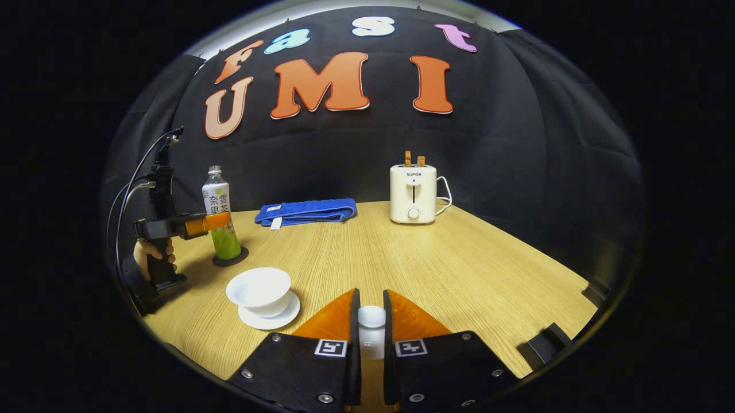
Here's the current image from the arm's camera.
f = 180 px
Operator: If the picture were mirrored vertically, on which side of the white toaster would the white teacup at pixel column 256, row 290 show up, left or right?
Options: left | right
Robot: left
Operator: If a radar at the camera scanned the scene, which of the white toaster or the white teacup would give the longer echo delay?
Options: the white toaster | the white teacup
Robot: the white toaster
Operator: In the OpenGL convention, where the camera looks down the negative z axis, which object has the more negative z value, the white teacup or the white toaster?
Options: the white teacup | the white toaster
Robot: the white toaster
Operator: If a person described the white toaster as being to the left of the white teacup here, did they make an error?
Options: no | yes
Robot: yes
